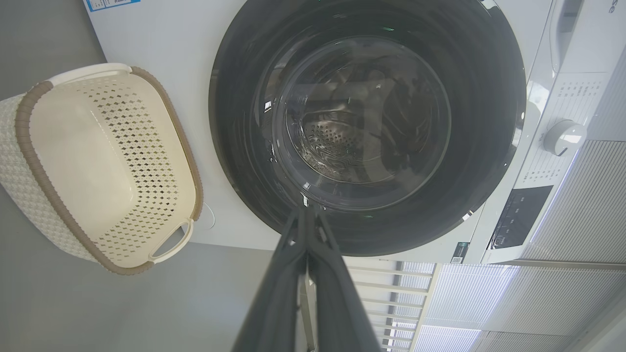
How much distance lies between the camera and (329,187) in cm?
45.8

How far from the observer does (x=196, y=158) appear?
46.7cm

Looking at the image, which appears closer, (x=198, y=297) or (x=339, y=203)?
(x=339, y=203)

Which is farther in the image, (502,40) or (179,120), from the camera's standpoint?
(179,120)

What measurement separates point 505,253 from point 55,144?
0.835 m

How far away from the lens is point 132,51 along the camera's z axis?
0.377m

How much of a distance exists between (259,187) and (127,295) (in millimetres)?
350

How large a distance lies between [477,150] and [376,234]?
21.2 cm

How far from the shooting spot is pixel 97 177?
16.02 inches

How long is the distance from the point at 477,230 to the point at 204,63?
573 millimetres

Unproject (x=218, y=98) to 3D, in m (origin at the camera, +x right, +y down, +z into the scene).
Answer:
(-0.143, -0.108, 0.364)

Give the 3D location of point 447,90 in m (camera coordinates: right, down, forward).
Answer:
(0.196, -0.114, 0.344)

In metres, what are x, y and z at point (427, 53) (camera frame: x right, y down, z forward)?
(0.162, -0.163, 0.330)

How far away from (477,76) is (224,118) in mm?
361

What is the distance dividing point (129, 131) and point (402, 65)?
0.475m

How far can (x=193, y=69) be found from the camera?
378 mm

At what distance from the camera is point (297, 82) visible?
0.375m

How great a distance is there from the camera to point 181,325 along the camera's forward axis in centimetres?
61.3

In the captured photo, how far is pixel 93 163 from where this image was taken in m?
0.401

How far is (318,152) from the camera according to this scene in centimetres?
43.1

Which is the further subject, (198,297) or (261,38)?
(198,297)

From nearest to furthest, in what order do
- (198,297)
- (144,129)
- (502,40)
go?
(502,40) < (144,129) < (198,297)

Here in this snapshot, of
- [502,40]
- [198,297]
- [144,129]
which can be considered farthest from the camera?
[198,297]
